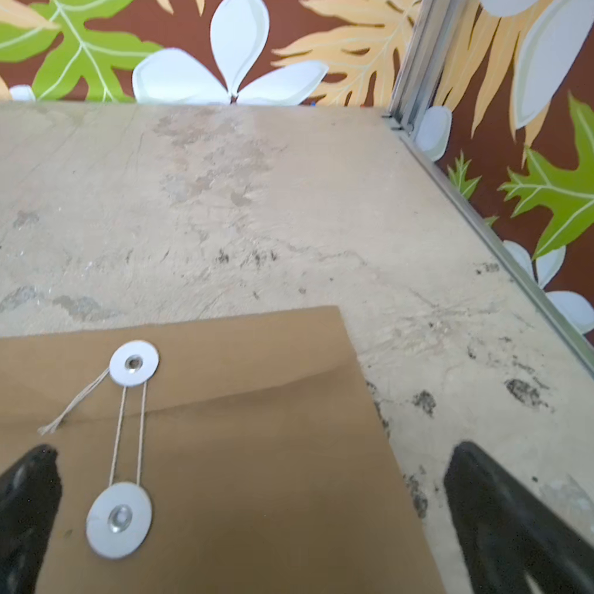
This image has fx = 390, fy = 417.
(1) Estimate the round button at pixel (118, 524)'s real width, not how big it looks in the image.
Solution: 1.0 inches
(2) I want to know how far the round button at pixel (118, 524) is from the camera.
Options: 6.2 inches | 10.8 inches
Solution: 6.2 inches
